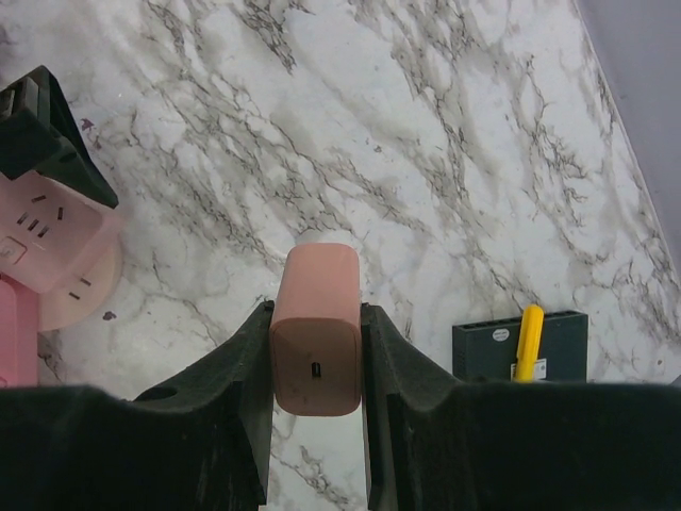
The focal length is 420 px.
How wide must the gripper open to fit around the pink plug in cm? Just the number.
2.6

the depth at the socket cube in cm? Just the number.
24.6

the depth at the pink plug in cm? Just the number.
12.0

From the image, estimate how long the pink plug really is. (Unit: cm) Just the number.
6.1

